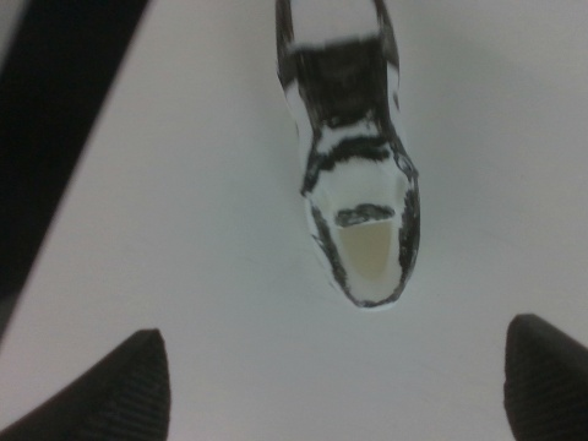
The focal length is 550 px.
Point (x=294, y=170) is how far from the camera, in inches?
10.9 inches.
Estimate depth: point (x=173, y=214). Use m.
0.283 meters.
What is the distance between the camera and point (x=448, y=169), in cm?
27.2 centimeters.
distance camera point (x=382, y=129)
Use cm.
21.9 centimeters.
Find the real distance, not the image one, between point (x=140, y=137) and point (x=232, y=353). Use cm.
11.8 centimeters.
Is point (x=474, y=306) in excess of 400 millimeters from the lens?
Nope.
